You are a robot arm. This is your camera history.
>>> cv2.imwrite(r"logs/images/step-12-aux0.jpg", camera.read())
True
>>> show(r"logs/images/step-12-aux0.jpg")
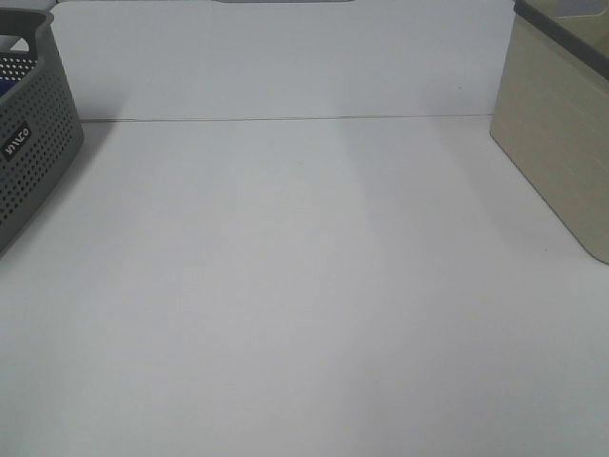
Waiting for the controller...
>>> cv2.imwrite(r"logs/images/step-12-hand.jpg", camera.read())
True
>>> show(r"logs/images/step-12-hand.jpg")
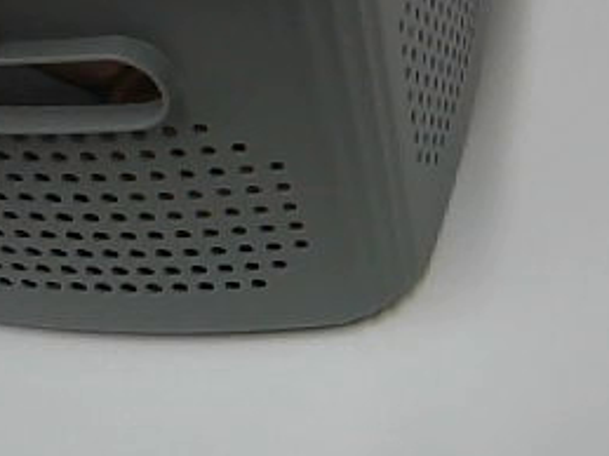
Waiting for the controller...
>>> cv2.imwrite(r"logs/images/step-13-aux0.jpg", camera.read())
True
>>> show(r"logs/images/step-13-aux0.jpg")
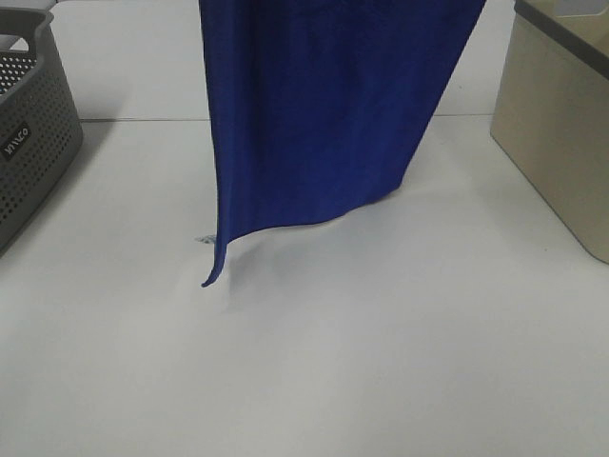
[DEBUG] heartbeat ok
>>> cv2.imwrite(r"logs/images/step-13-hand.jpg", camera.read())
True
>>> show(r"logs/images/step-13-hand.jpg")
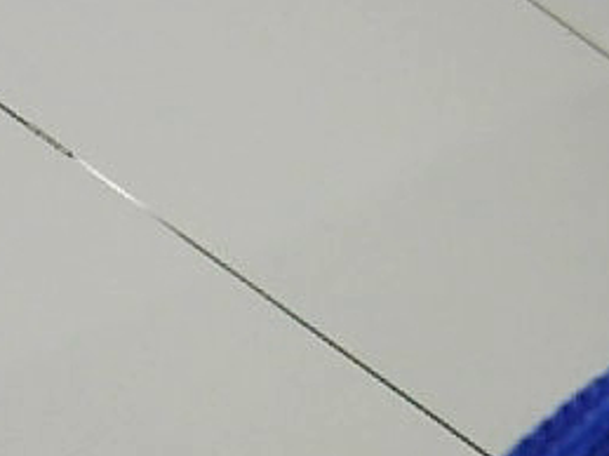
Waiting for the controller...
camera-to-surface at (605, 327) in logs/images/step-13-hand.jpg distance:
1032 mm
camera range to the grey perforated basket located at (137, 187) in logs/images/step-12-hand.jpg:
410 mm
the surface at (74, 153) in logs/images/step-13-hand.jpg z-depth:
1020 mm
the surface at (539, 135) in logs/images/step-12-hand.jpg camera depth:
527 mm
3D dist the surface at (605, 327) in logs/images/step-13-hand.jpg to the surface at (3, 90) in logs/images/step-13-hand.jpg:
565 mm
